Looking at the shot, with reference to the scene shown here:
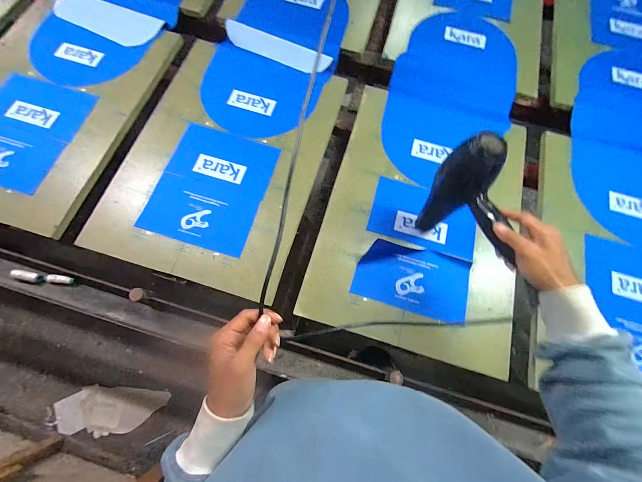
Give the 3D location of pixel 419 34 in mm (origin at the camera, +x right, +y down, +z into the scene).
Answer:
(295, -619, 815)

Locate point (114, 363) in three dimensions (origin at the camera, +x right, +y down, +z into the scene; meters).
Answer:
(-0.968, 0.574, 1.276)

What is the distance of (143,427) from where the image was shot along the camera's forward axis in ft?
4.044

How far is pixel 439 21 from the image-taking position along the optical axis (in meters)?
0.823

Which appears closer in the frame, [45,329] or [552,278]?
[552,278]

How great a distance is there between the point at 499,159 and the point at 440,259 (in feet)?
0.838

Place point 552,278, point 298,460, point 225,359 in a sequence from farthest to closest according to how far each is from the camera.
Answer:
1. point 552,278
2. point 225,359
3. point 298,460

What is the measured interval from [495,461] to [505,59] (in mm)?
941

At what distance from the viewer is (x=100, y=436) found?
1.160 meters

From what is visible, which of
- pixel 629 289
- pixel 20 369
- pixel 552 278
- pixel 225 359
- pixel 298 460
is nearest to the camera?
pixel 298 460

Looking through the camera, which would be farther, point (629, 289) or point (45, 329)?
point (45, 329)

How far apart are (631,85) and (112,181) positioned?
1393mm

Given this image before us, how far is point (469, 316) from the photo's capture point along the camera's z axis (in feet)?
1.866

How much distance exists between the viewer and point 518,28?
91.2cm

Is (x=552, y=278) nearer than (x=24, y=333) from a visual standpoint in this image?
Yes

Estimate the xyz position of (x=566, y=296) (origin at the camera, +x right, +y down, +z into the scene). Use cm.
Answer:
(30.6, 6.9, 33.8)

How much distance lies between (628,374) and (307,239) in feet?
1.929

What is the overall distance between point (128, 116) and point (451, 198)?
2.585 feet

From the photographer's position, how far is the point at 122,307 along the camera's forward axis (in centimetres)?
57.2

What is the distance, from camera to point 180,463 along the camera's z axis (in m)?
0.296

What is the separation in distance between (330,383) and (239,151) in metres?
0.559

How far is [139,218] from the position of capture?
611mm

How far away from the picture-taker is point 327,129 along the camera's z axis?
70.0 cm
